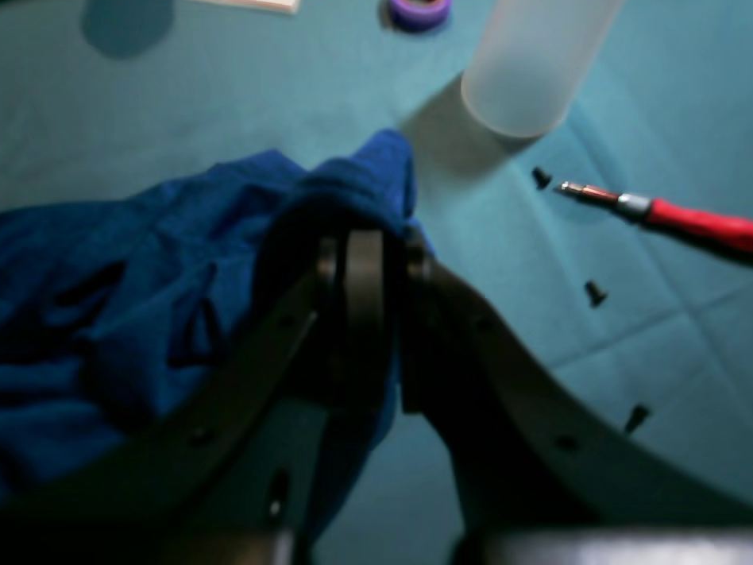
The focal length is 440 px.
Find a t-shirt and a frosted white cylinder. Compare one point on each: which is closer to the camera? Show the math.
T-shirt: pixel (34, 311), depth: about 22.4 cm
Frosted white cylinder: pixel (534, 65), depth: about 26.3 cm
Comparison: 22.4 < 26.3
Closer: t-shirt
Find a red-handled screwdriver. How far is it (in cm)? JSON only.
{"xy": [710, 228], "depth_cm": 28.7}
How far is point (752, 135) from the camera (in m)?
0.334
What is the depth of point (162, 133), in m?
0.298
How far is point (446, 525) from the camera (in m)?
0.221
